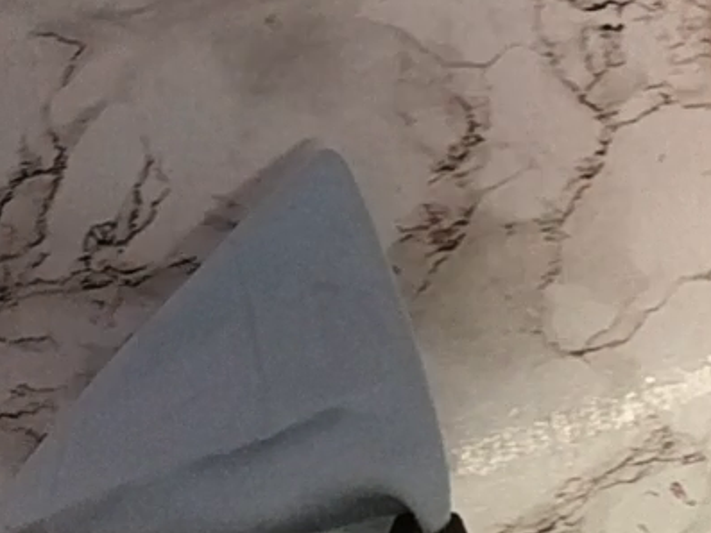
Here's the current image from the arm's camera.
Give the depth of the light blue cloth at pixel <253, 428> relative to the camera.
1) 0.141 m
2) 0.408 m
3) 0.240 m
1
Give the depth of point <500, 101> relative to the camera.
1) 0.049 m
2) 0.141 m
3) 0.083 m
2
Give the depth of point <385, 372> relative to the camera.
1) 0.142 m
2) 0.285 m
1
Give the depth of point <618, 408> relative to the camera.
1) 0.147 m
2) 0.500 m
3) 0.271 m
1
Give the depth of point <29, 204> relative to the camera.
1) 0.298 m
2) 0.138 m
2
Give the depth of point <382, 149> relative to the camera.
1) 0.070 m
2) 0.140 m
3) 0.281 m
2
